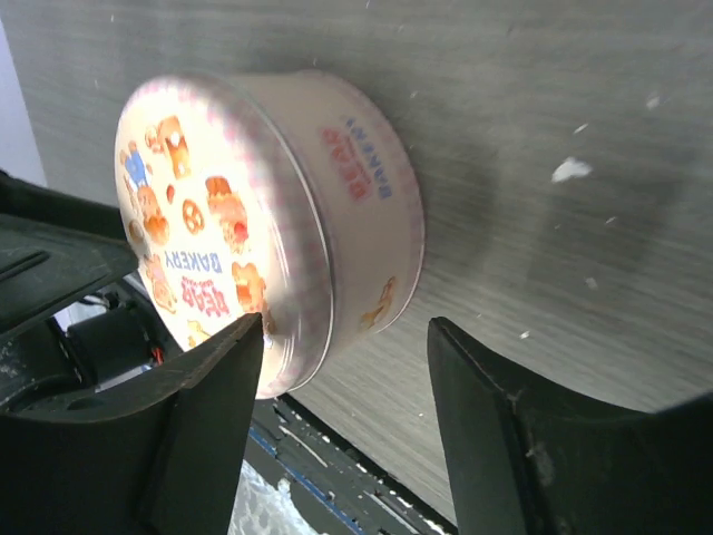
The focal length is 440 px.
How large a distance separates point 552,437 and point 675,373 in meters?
0.106

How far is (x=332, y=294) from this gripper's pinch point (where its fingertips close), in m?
0.012

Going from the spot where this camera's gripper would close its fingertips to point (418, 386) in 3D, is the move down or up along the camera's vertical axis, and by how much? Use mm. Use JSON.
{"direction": "down", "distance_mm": 37}

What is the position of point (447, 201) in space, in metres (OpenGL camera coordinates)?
(0.037, 0.028, -0.169)

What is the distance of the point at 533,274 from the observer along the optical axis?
0.155 m

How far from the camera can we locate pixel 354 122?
16.1 centimetres

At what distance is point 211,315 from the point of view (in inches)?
6.99

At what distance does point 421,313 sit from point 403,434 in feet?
0.252

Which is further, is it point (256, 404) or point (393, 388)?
point (256, 404)

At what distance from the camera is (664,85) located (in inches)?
4.48

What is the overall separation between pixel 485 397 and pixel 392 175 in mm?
98

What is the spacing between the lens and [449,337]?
0.393ft

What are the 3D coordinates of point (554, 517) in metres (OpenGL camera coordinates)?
(0.030, -0.037, -0.065)

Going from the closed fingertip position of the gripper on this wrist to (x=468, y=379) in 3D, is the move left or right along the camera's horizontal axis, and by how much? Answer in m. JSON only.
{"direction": "right", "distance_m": 0.029}

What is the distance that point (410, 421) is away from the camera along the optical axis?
0.741ft

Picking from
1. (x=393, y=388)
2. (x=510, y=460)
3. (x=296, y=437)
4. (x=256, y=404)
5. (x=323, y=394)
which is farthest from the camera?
(x=256, y=404)

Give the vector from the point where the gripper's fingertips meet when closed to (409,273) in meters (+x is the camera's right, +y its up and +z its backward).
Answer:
(0.026, 0.017, -0.029)

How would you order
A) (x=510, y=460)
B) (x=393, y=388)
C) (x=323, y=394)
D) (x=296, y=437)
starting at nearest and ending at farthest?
(x=510, y=460)
(x=393, y=388)
(x=323, y=394)
(x=296, y=437)

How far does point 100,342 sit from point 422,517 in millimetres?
310

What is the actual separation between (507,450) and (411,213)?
0.108m

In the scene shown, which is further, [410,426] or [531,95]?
[410,426]

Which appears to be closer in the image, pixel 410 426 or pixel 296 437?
pixel 410 426

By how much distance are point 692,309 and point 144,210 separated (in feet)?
0.665

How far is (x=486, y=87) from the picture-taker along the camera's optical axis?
0.145 m

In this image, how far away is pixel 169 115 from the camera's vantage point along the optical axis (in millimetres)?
151

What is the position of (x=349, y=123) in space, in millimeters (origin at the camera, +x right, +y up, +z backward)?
(0, 54, -159)

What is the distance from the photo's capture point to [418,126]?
0.548ft
